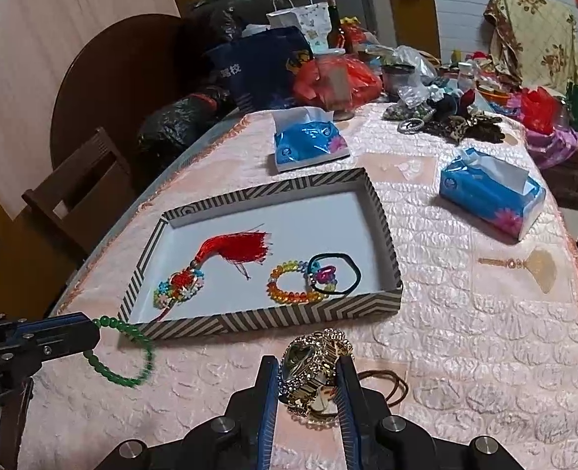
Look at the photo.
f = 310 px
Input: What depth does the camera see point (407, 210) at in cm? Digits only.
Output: 39.6
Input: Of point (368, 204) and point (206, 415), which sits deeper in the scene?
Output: point (368, 204)
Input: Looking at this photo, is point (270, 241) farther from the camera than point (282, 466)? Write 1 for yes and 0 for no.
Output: 1
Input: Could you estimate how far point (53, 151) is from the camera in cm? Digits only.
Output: 86.1
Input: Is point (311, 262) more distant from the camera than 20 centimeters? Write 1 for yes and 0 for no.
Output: 1
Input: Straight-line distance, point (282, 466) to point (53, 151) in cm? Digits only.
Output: 121.7
